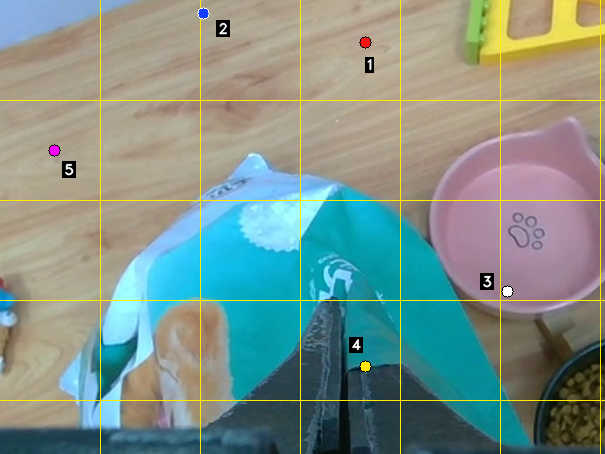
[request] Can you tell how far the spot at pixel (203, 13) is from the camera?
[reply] about 595 mm
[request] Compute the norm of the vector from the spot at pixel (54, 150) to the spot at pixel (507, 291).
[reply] about 419 mm
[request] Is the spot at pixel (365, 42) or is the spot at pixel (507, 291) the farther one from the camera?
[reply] the spot at pixel (365, 42)
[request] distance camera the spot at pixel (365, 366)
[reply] about 101 mm
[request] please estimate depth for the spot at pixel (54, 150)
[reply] about 583 mm
